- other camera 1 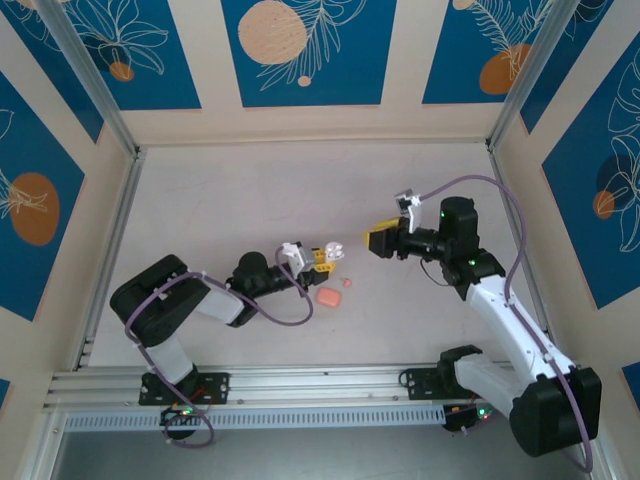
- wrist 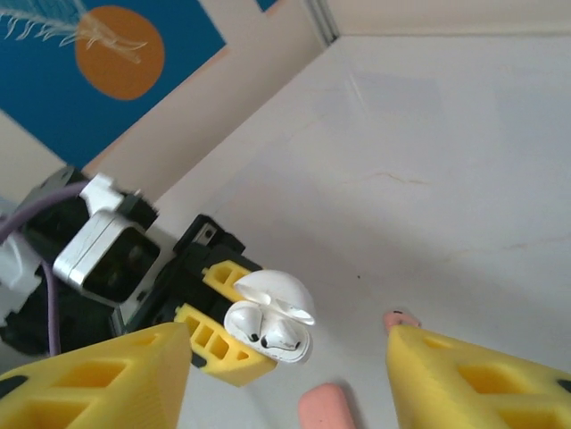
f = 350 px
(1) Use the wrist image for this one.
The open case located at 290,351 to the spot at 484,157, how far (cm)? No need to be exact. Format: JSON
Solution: {"result_cm": 34}
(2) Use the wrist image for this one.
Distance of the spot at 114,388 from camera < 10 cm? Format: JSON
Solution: {"result": true}
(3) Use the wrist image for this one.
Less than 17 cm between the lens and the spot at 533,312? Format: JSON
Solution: {"result": false}
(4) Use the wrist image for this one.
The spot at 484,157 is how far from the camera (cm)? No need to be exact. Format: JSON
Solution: {"result_cm": 39}
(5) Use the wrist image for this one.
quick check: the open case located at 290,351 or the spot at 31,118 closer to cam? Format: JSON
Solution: {"result": "open case located at 290,351"}
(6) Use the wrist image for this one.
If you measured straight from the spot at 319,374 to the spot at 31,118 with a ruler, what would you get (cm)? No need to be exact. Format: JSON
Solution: {"result_cm": 65}
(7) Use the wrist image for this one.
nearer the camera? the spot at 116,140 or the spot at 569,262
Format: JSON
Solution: {"result": "spot at 569,262"}
